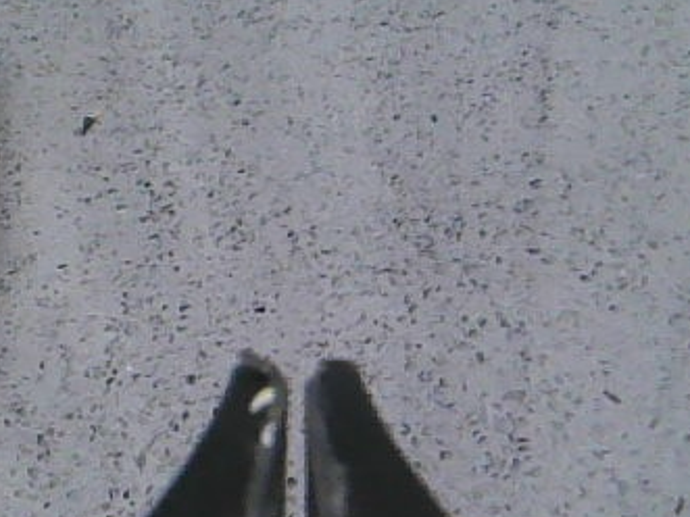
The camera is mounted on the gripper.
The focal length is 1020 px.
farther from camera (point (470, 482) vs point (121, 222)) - point (121, 222)
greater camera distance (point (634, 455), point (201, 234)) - point (201, 234)
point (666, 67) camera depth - 324 mm
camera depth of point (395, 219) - 292 mm
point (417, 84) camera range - 328 mm
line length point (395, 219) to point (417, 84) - 59 mm
